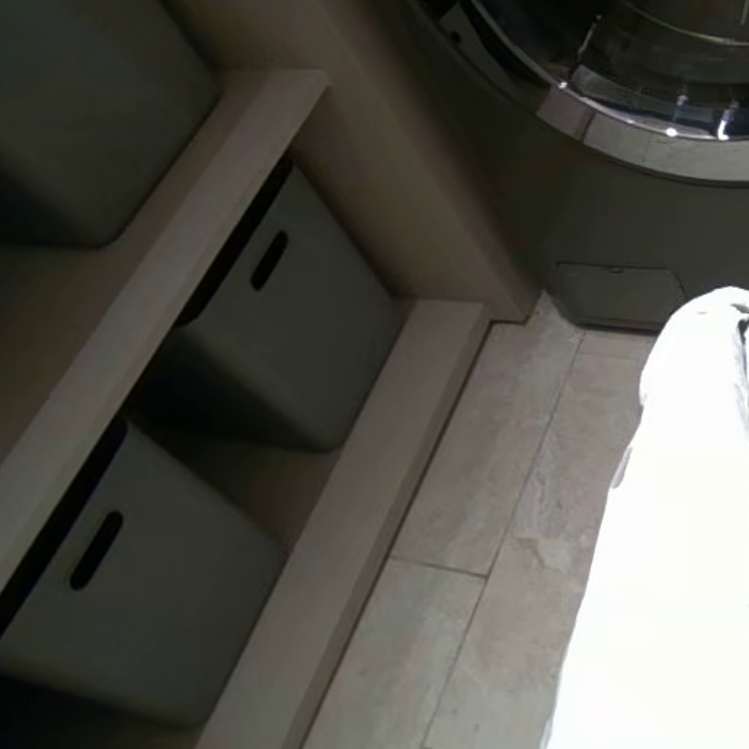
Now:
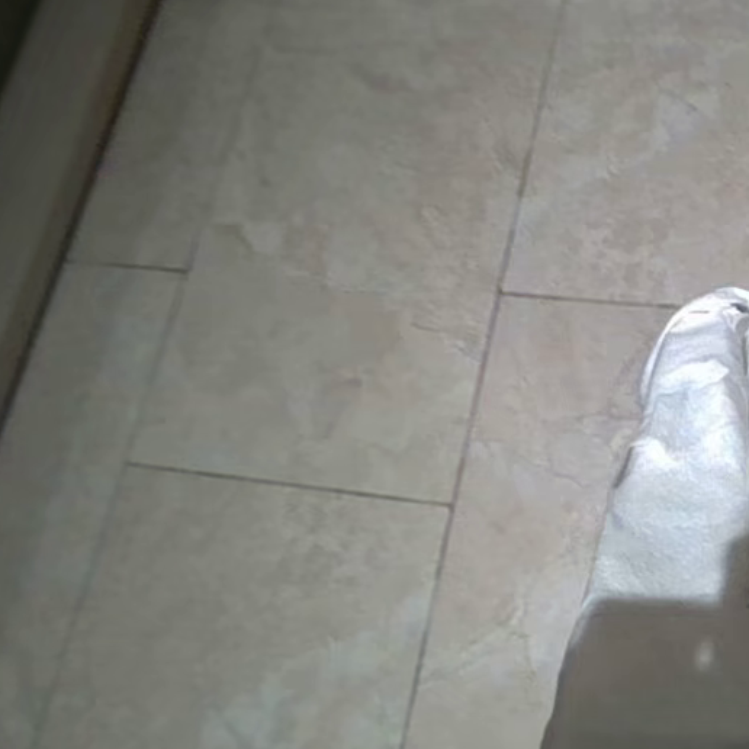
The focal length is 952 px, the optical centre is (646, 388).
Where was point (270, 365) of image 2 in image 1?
[552, 671]
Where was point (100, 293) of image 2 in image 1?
[414, 589]
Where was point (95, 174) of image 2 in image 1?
[420, 484]
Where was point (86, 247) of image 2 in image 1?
[406, 546]
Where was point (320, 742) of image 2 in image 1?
out of view
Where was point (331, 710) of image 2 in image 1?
out of view
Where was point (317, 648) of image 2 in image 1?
out of view
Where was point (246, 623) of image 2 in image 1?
out of view
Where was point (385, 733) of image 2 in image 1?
out of view
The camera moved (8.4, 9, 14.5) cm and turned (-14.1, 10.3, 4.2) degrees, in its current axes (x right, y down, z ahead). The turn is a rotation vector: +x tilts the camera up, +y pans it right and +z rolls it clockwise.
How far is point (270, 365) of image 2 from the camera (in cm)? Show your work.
Match in image 1: (552, 671)
Lens distortion: small
Without the rotation = (552, 671) rotated by (14.1, -10.3, -4.2) degrees = (394, 446)
Shift in x = 394 - 270 = 124 px
Pixels from centre = 394 - 646 = -252 px
Depth = (focal length × move right - pixels from centre × move ahead) / shift = (952 × 8.4 - (-252) × 14.5) / 124 = (7996.8 - (-3654)) / 124 = 11650.8 / 124 = 94.0 cm
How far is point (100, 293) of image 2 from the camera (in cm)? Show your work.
Match in image 1: (414, 589)
Lens distortion: small
Without the rotation = (414, 589) rotated by (14.1, -10.3, -4.2) degrees = (237, 380)
Shift in x = 237 - 100 = 137 px
Pixels from centre = 237 - 646 = -409 px
Depth = (focal length × move right - pixels from centre × move ahead) / shift = (952 × 8.4 - (-409) × 14.5) / 137 = (7996.8 - (-5930.5)) / 137 = 13927.3 / 137 = 101.7 cm
